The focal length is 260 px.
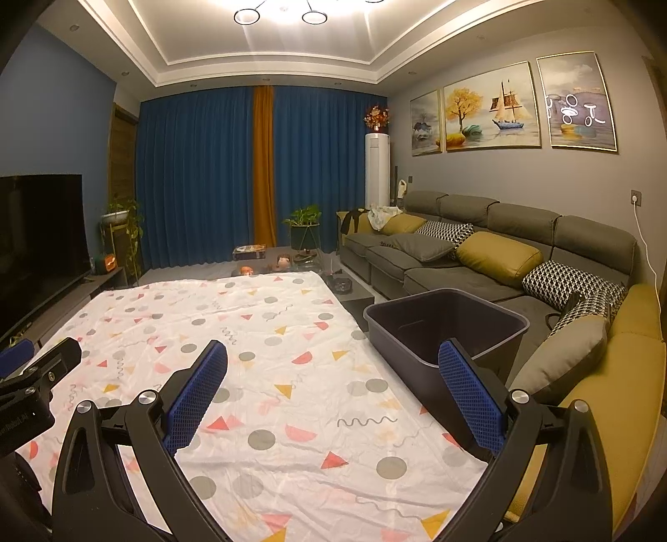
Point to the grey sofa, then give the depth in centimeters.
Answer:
[517,225], 153.2 centimeters

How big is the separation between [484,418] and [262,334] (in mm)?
453

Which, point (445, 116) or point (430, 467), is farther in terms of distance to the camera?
point (445, 116)

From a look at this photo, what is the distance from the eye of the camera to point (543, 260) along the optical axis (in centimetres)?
129.1

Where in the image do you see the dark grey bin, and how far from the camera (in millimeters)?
[445, 324], 528 millimeters

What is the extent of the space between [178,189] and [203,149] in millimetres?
622

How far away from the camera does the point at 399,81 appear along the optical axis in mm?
2675

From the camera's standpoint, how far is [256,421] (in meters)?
0.27

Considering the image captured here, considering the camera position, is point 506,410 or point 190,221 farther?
point 190,221

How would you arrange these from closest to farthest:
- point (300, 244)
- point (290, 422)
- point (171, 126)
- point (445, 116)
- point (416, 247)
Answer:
point (290, 422)
point (300, 244)
point (416, 247)
point (445, 116)
point (171, 126)

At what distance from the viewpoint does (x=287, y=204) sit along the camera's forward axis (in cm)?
337.2

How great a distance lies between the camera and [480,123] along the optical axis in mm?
1869

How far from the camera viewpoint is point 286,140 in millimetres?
3125

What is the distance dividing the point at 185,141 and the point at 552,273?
13.079 feet

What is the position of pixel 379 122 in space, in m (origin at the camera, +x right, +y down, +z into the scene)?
(0.669, -2.127, 3.157)

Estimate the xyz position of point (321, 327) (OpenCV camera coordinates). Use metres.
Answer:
(-0.022, 0.108, 0.505)

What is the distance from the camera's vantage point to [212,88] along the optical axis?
2553mm

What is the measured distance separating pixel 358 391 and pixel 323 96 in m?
3.85

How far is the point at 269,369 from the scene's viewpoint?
0.38 m
